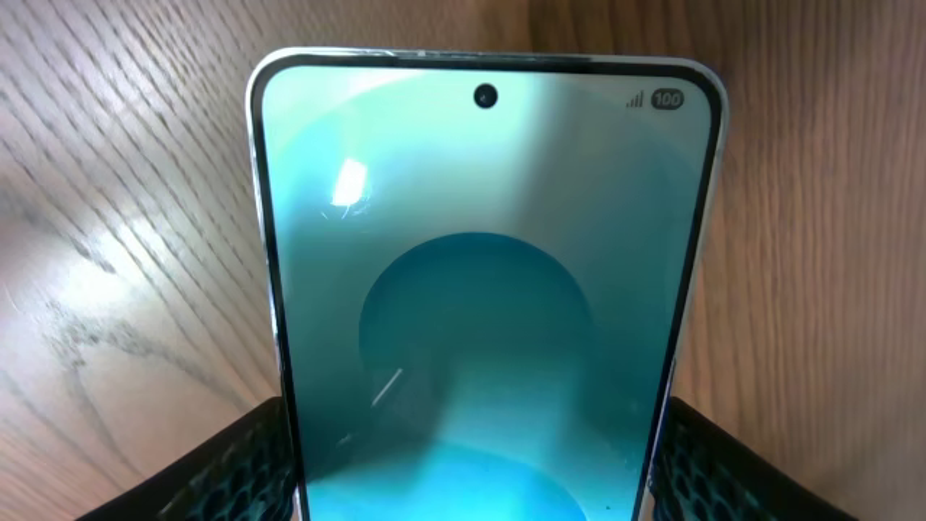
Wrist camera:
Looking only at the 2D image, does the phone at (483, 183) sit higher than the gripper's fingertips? yes
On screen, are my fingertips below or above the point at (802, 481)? above
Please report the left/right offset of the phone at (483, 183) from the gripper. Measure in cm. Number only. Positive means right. 0.4
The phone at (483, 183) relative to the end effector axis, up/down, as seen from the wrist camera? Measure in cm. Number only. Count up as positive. 5.0
